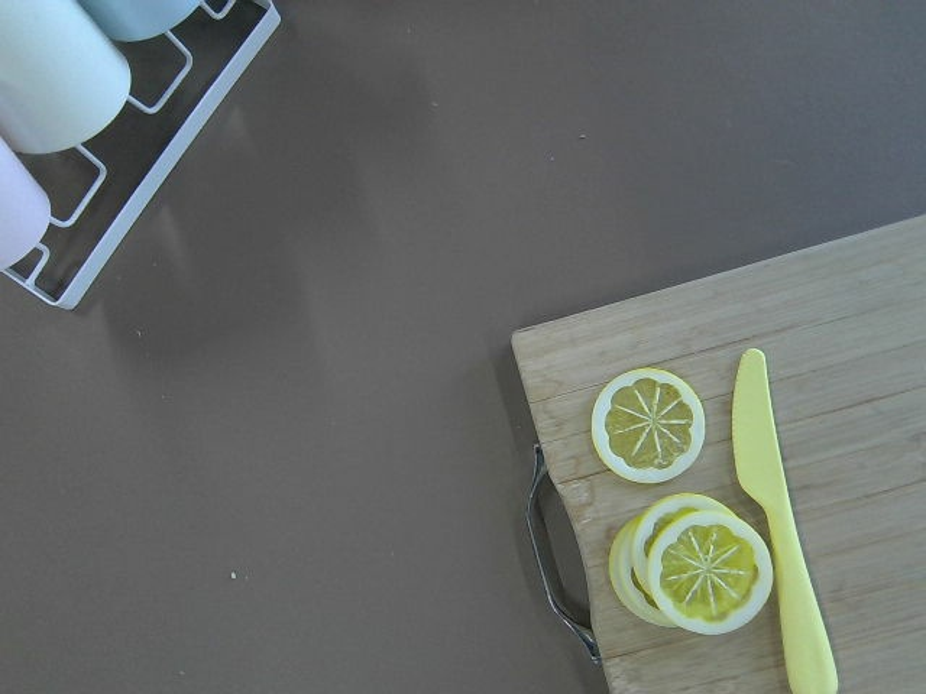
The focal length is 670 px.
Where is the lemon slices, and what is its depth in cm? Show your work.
Pixel: (650, 422)
Edge pixels: (648, 367), (648, 483)
Size in the image = 483 - 367 = 116 px
True size ≈ 5.9 cm
Depth = focal length · true size / size in the image = 670 · 5.9 / 116 = 34.1 cm
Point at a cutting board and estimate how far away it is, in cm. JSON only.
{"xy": [854, 310], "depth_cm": 35.0}
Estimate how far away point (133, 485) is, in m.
0.383
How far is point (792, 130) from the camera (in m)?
0.383
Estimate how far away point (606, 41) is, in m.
0.403
